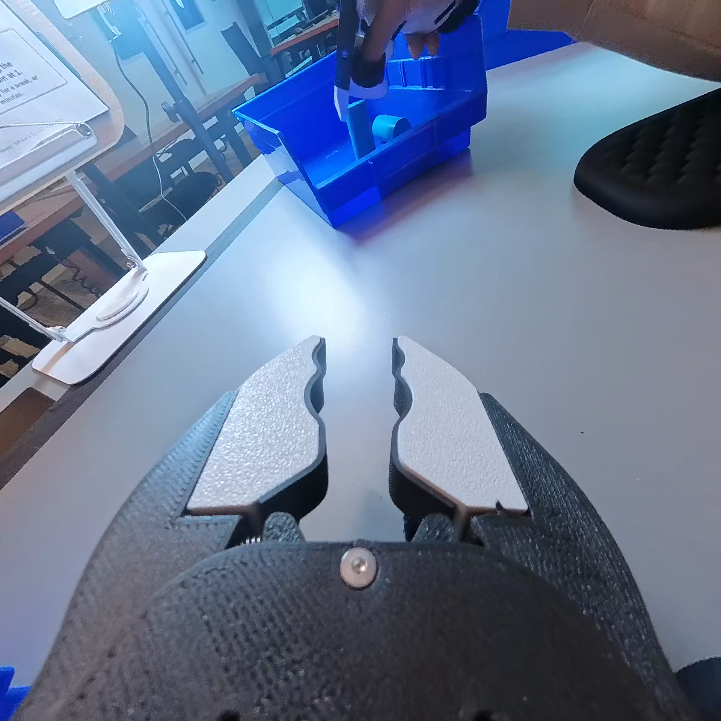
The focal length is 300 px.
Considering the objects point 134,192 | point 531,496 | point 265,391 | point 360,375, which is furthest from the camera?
point 134,192

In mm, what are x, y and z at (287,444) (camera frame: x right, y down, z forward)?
(-19, 21, 77)

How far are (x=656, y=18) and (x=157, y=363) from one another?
48.5 cm

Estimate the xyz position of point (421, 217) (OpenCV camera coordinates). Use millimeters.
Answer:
(60, -142, 300)

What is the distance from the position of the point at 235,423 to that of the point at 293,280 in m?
0.25

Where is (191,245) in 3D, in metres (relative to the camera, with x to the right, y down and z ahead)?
(-0.261, -0.177, 0.468)

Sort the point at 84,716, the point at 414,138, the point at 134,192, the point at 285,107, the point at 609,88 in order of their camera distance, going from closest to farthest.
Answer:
the point at 84,716
the point at 414,138
the point at 609,88
the point at 285,107
the point at 134,192

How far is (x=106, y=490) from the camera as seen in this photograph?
22.1cm

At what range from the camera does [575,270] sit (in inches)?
7.85

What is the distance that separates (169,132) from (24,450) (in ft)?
6.00

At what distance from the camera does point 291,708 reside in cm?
3.7

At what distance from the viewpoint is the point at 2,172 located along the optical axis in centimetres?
26.4

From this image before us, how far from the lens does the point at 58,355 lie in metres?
0.38

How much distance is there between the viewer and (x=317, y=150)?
20.40 inches

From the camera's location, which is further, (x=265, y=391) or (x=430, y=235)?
(x=430, y=235)

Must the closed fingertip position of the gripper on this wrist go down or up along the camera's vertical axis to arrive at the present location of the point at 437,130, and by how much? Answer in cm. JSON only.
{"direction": "up", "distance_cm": 22.6}

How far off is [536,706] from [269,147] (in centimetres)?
48.5

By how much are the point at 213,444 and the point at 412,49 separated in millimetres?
418

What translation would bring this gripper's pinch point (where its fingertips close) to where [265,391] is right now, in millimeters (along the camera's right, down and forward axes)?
(-29, 19, -51)

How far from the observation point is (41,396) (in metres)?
0.34

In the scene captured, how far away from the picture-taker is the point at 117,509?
20.8 centimetres

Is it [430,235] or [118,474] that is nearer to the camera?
[118,474]

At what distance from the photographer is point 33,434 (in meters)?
0.30

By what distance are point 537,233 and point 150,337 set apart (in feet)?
1.28

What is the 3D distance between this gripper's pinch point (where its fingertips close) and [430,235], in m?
0.18

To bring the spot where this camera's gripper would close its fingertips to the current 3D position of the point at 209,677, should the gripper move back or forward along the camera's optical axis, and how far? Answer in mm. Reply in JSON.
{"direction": "back", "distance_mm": 105}
